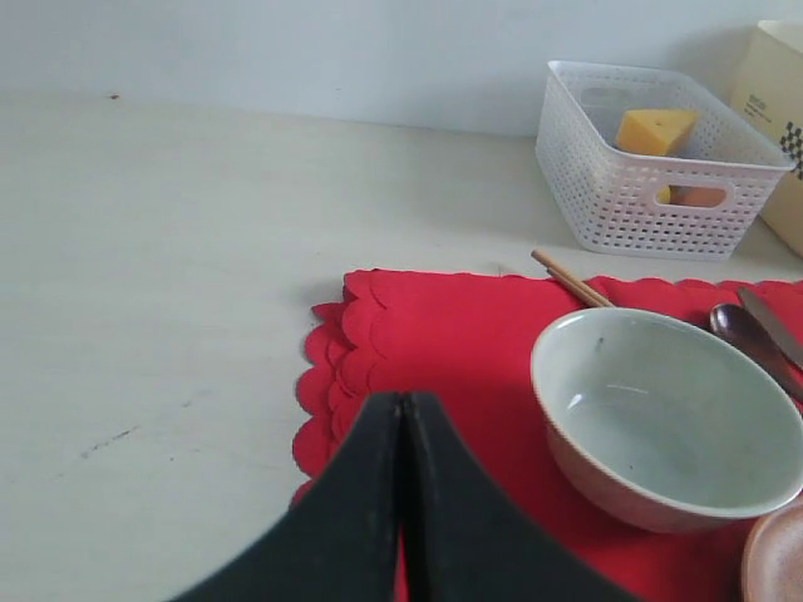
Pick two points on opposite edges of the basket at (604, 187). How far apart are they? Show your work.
Actual size ≈ 22.2 cm
Opposite edges: (536, 153), (782, 174)
Size in pixels = √((782 − 536)² + (174 − 153)²) = 247 px
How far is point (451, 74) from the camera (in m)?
0.634
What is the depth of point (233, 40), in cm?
61.0
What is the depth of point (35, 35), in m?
0.604
